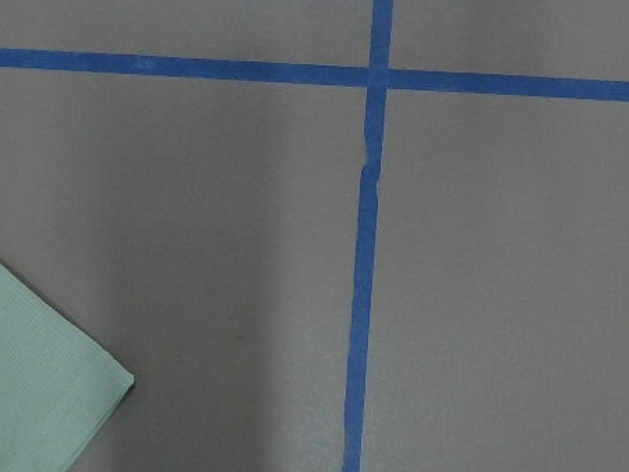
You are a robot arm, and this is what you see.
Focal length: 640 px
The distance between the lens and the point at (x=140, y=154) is 33.7 cm.
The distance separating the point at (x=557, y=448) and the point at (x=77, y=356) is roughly 25.6 cm.
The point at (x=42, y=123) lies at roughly 33.7 cm from the camera.
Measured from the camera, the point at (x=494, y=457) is 34.4 cm away.
